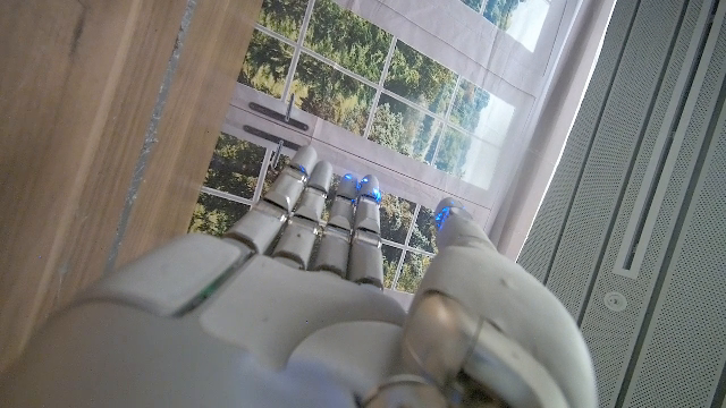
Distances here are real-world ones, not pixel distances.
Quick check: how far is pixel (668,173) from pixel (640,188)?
9.1 cm.

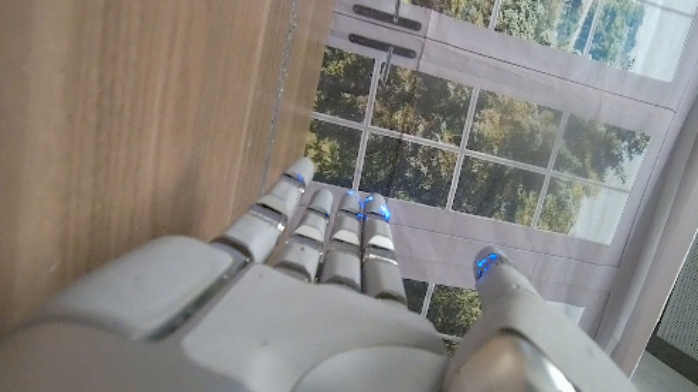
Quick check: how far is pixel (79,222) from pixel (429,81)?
57.0 cm.

